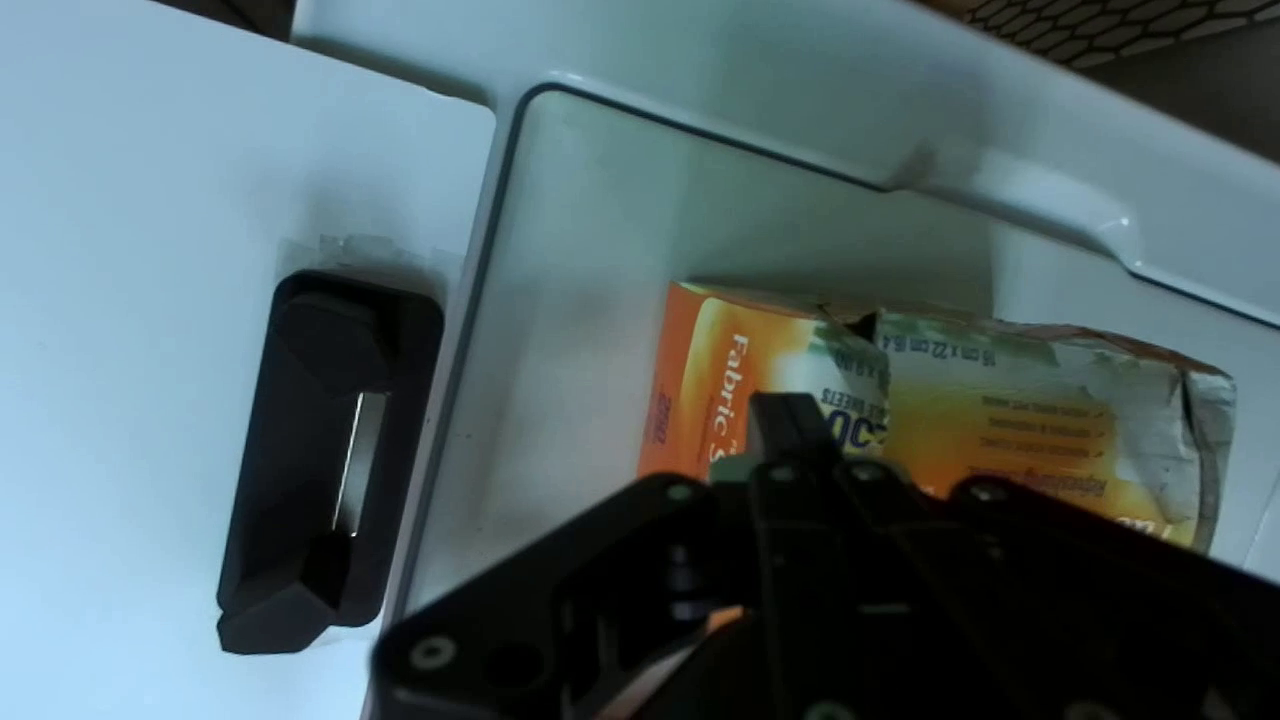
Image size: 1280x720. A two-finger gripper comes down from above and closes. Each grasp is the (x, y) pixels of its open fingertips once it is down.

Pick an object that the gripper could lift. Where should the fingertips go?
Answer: [[218, 426], [441, 460]]

